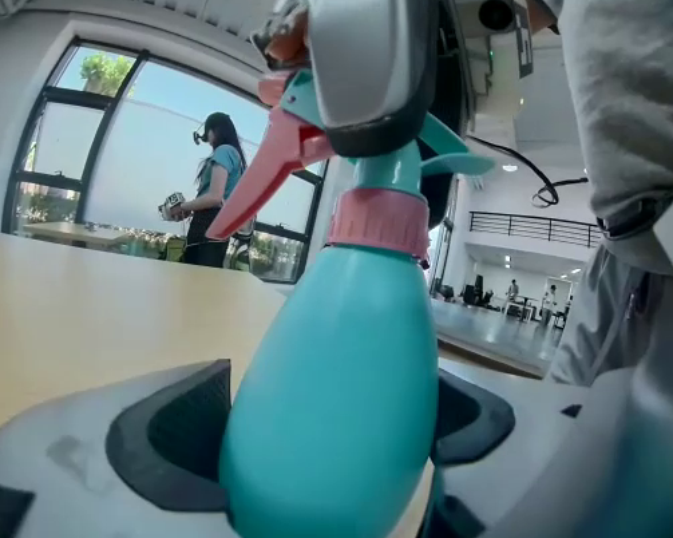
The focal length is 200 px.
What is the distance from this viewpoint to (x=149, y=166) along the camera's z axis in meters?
1.359

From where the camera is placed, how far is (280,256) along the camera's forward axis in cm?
263.3

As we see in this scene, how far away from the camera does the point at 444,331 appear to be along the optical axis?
3086 millimetres

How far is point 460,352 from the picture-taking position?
266.1 centimetres

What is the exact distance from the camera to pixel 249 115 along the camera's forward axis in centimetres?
190.4

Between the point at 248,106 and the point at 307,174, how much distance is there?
1.153 meters

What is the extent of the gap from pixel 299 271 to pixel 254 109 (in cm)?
223.0

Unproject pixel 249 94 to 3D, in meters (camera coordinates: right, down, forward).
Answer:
(-0.993, -2.073, 1.789)

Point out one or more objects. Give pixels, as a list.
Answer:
- teal spray bottle (336, 430)
- person (217, 190)
- pink collar (379, 218)

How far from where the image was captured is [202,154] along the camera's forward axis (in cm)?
169.4

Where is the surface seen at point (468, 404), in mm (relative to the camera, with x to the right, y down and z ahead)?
(92, 93, 112)

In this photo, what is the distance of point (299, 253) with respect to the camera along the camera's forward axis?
9.237ft

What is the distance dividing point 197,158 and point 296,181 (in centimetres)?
124.9

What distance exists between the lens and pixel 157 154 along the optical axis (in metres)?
1.379
